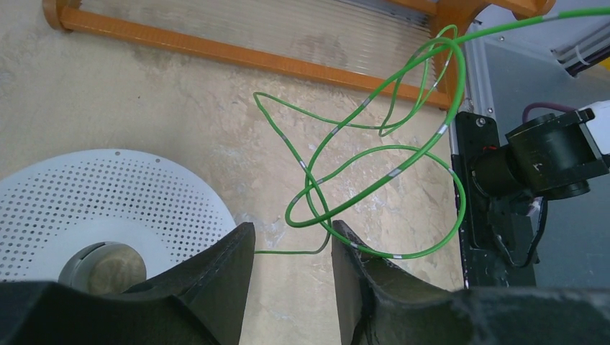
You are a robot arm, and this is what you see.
**Question:** Depth of pixel 215,17 from the viewer (inches)? Digits only.
**Answer:** 15.1

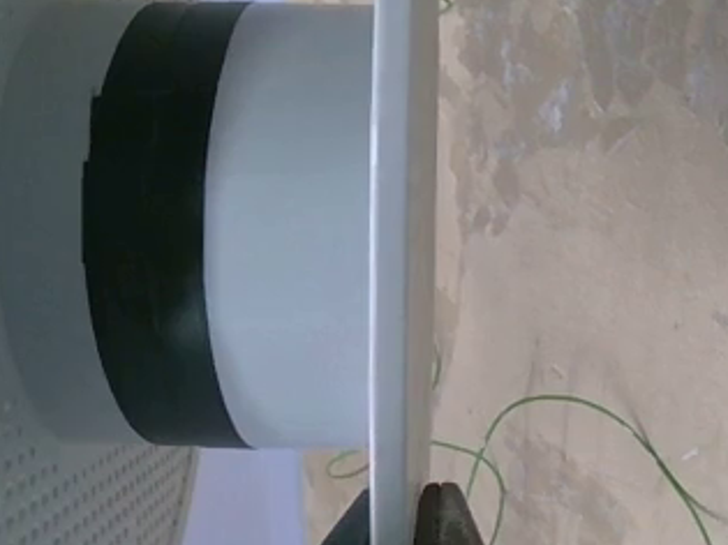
**Question:** Depth of pixel 391,518 from the viewer (inches)? Digits only.
**Answer:** 3.9

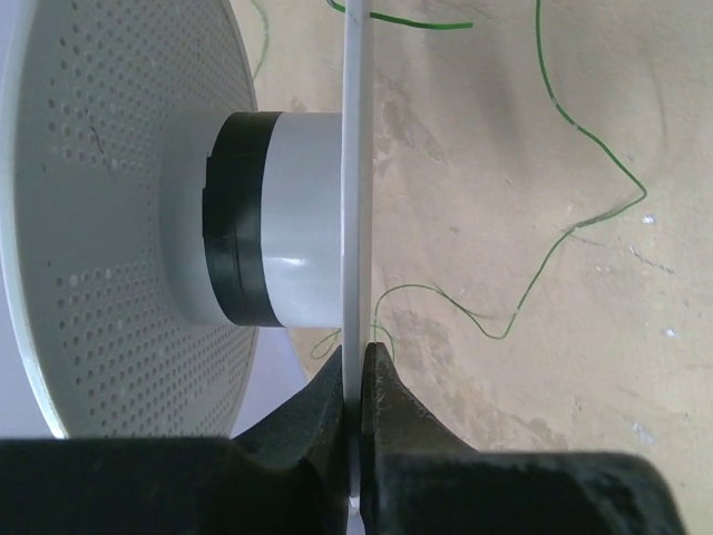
**Question:** Depth of pixel 56,260 from the viewer (inches)? Digits only.
**Answer:** 4.0

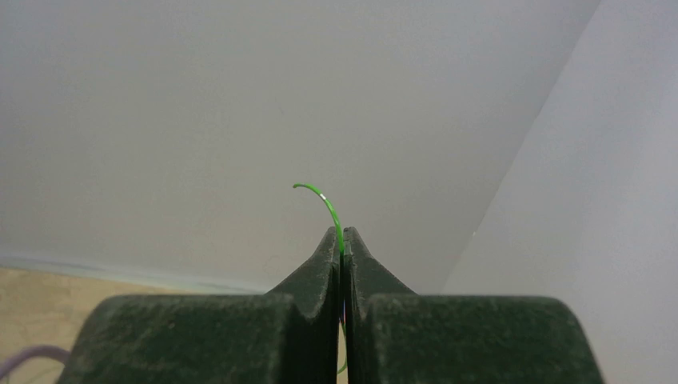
**Question:** Depth of pixel 237,135 from the viewer (inches)? Digits only.
**Answer:** 23.8

